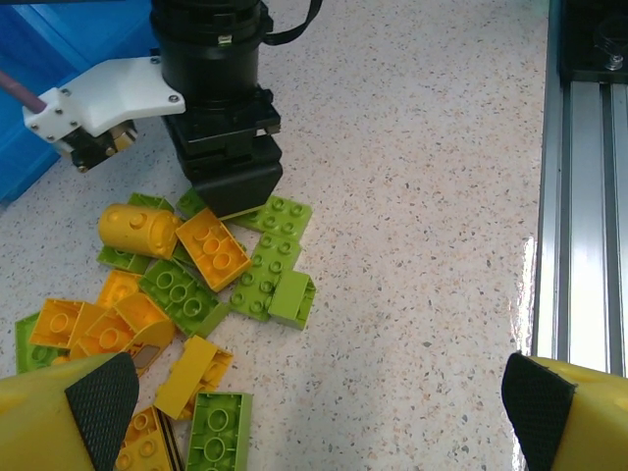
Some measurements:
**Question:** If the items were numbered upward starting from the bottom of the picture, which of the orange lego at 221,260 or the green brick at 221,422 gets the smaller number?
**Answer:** The green brick

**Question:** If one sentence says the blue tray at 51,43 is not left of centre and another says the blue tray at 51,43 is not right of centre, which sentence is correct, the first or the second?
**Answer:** The second

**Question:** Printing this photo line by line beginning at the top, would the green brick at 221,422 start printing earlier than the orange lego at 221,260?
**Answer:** No

